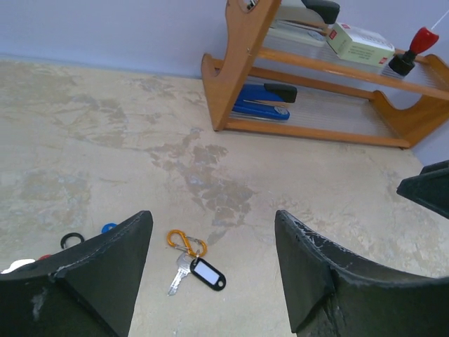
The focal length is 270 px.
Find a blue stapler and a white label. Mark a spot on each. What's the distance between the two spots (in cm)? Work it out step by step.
Blue stapler: pixel (259, 101), depth ≈ 52.5 cm
White label: pixel (209, 275), depth ≈ 32.3 cm
Difference in the image plane ≈ 27.1 cm
Depth difference = 52.5 - 32.3 = 20.2 cm
Straight-line distance = √(difference in the image plane² + depth difference²) = √(27.1² + 20.2²) = 33.8 cm
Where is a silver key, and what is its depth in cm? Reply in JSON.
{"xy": [183, 262], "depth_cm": 32.3}
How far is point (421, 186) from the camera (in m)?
0.195
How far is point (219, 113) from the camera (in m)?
0.445
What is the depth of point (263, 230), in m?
0.387
